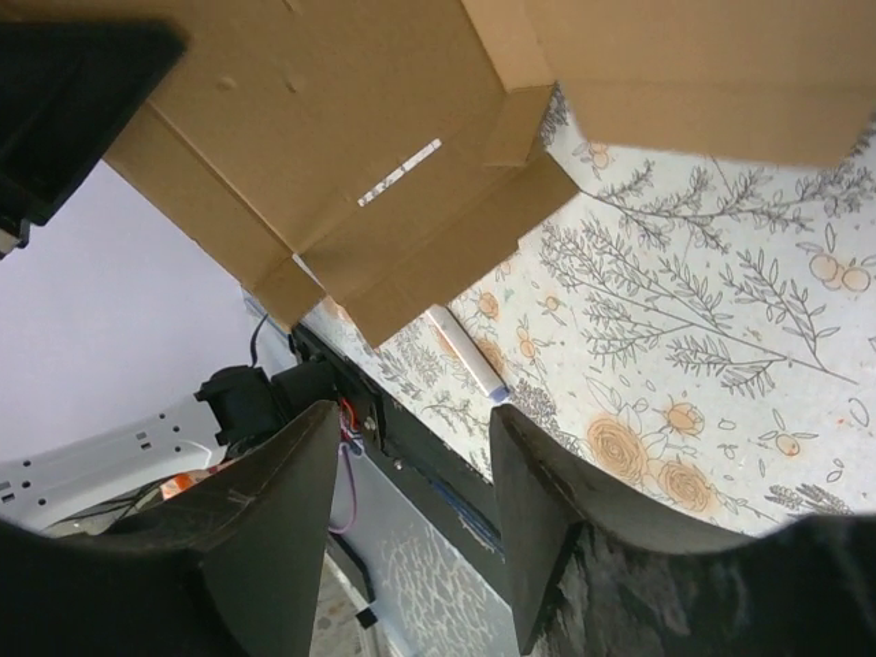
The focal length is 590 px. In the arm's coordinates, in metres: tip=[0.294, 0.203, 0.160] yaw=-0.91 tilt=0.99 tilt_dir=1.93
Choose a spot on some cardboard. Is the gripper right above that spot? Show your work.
Cardboard: pixel (320, 89)
Where the gripper would land: (758, 244)
Error right in the picture ≈ -0.150 m
Error up in the picture ≈ 0.040 m
Picture right, in the arm's axes = (cos(yaw), sin(yaw)) = (cos(-0.91), sin(-0.91)) = (0.614, -0.790)
Picture up, in the arm's axes = (-sin(yaw), cos(yaw)) = (0.790, 0.614)
Move = error right × picture right + error up × picture up = -0.150 × (0.614, -0.790) + 0.040 × (0.790, 0.614) = (-0.060, 0.143) m
Target = tip + move = (0.294, 0.203) + (-0.060, 0.143) = (0.234, 0.346) m
Distance to move = √((-0.060)² + 0.143²) = 0.155 m
Lined up (within 0.02 m)? 0.155 ≥ 0.02, so no
